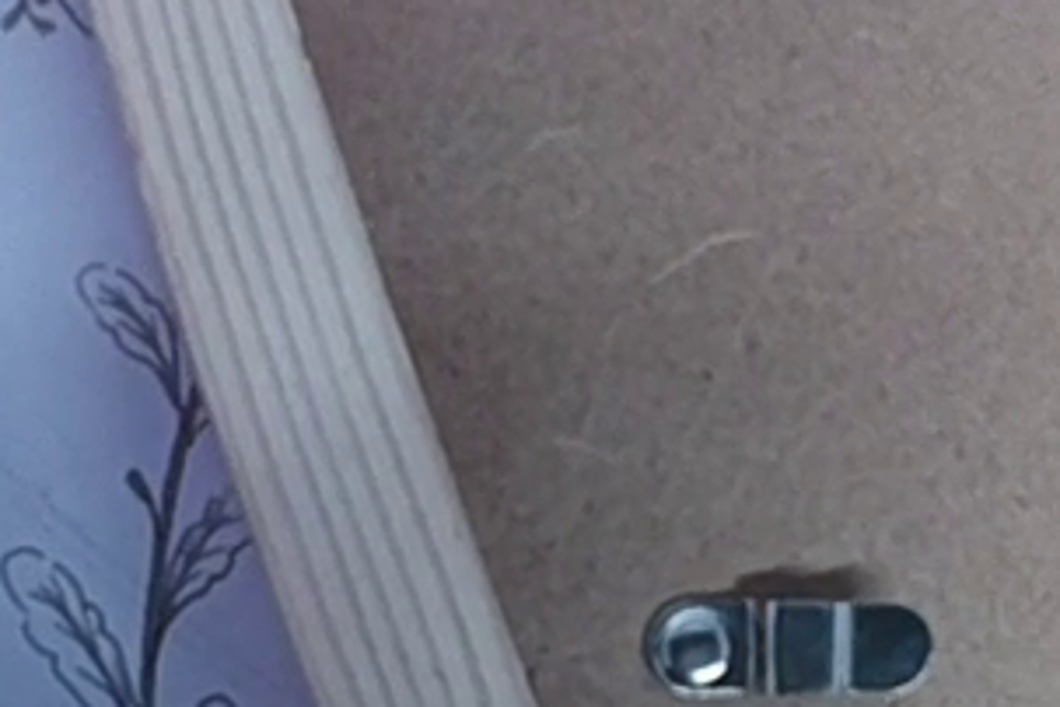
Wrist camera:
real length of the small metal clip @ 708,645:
27 mm
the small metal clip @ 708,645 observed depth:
107 mm
